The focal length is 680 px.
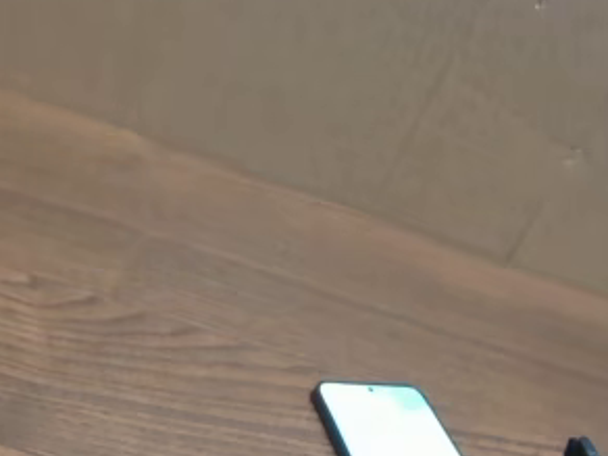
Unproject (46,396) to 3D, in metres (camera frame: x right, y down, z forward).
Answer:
(-0.123, 0.081, 0.311)

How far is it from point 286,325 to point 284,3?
283 mm

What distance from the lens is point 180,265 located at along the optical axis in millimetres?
452

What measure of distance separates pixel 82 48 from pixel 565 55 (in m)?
0.42

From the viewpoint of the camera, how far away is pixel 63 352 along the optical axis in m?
0.34

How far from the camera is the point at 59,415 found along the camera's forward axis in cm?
30.5

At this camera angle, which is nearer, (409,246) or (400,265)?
(400,265)

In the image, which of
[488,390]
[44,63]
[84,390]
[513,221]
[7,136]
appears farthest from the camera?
[513,221]

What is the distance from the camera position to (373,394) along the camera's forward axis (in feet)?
1.32

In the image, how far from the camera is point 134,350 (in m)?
0.36

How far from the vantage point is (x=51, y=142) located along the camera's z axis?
530mm

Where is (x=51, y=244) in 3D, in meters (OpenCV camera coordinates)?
(-0.161, 0.010, 0.415)

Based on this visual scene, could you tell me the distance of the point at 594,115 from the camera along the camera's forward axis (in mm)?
627

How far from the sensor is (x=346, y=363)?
0.43 metres

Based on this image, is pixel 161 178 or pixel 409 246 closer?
pixel 161 178

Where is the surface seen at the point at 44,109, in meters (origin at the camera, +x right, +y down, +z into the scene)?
(-0.229, -0.105, 0.578)

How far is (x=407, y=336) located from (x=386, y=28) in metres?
0.26

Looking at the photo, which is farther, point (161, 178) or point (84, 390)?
point (161, 178)

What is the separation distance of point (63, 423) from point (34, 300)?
8.9 cm

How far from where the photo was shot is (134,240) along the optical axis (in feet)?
1.49

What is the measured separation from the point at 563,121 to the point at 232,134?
296 millimetres

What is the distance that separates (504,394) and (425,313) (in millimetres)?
86

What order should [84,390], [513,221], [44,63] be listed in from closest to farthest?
[84,390], [44,63], [513,221]
